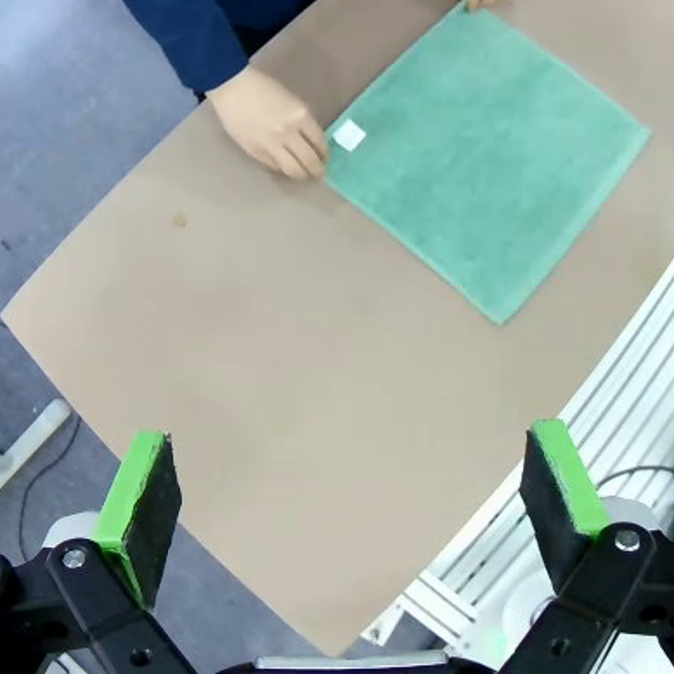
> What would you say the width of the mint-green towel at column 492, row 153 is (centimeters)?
Something like 32.7 cm.
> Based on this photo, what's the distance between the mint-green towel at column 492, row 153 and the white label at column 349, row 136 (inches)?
It comes to 7.2 in.
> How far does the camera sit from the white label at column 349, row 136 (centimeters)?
It's roughly 78.1 cm from the lens.
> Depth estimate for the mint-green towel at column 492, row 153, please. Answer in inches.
Estimated at 30.4 in.
